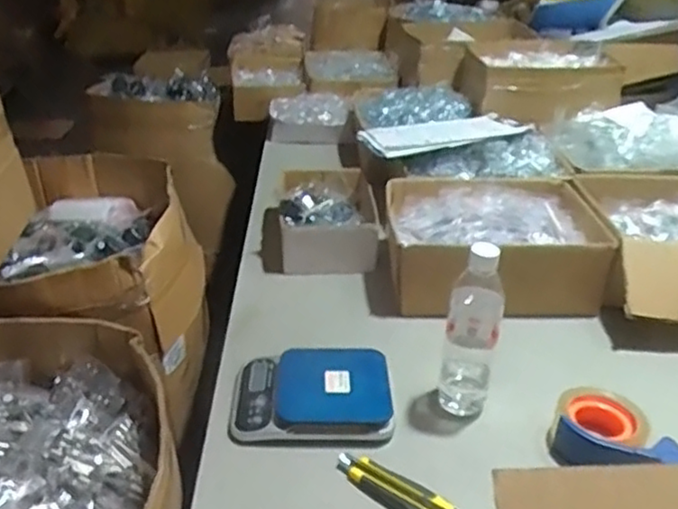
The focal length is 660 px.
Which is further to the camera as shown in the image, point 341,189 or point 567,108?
point 567,108

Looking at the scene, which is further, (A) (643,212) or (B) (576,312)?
(A) (643,212)

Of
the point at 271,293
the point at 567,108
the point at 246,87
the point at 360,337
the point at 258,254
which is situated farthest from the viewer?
the point at 246,87

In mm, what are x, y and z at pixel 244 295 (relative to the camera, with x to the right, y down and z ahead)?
(-151, 66, 1052)

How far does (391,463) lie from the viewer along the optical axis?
765mm

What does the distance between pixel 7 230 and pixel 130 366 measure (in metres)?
0.431

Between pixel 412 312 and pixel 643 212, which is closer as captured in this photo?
pixel 412 312

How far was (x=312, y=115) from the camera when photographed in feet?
5.380

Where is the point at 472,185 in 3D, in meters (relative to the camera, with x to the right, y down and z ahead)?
(0.241, -0.124, 1.203)

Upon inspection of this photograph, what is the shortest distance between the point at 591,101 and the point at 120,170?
1.000 meters

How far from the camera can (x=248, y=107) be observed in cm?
181.0

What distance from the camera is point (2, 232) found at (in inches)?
43.29

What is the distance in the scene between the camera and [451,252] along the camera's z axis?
100.8 cm

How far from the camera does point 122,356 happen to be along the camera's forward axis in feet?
2.854

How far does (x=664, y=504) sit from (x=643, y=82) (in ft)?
4.220

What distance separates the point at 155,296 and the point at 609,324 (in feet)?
2.270

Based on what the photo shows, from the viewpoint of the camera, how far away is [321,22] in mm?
2082

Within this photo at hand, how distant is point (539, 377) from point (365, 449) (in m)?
0.286

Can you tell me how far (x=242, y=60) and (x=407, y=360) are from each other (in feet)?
4.495

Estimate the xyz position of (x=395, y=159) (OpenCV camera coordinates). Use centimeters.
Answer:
(10.4, -17.7, 123.1)

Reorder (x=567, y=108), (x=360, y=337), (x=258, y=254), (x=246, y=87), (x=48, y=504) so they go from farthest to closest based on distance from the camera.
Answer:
(x=246, y=87) → (x=567, y=108) → (x=258, y=254) → (x=360, y=337) → (x=48, y=504)

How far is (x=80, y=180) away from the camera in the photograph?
129.8cm

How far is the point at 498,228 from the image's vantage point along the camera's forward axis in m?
1.095
